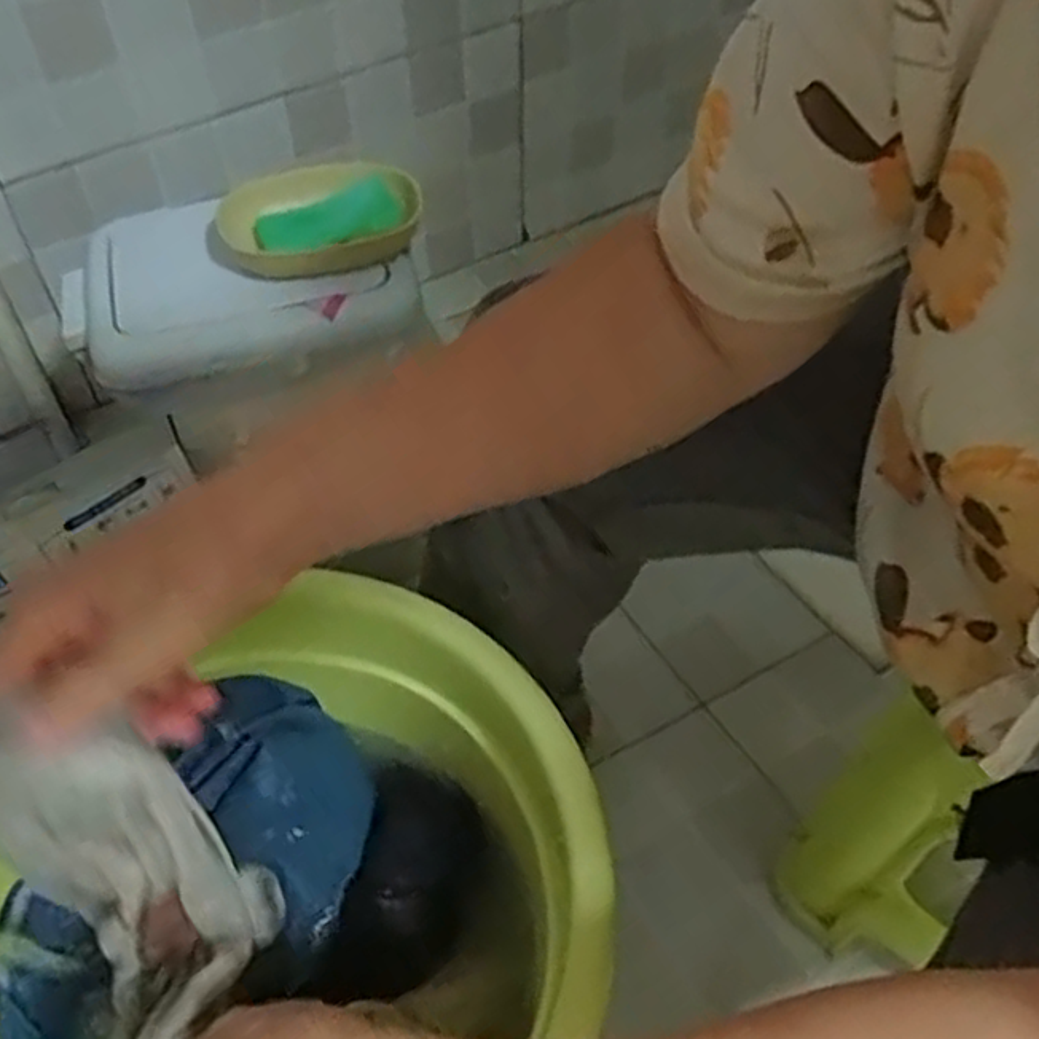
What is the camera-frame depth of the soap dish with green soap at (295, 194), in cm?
75.5
